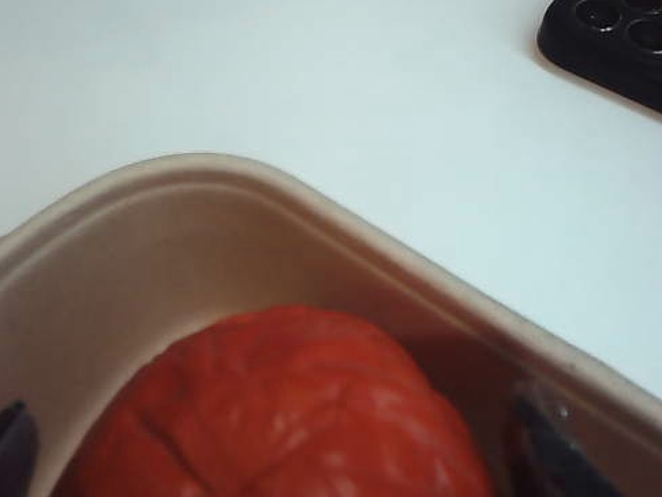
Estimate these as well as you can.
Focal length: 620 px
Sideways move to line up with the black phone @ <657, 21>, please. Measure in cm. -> Roughly 11.2 cm right for the black phone @ <657, 21>.
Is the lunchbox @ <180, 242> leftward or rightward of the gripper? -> Left, that's it.
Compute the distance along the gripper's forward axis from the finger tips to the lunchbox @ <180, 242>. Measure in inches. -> Roughly 2.1 in ahead of the tips.
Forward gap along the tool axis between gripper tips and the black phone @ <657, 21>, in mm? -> Approximately 138 mm.
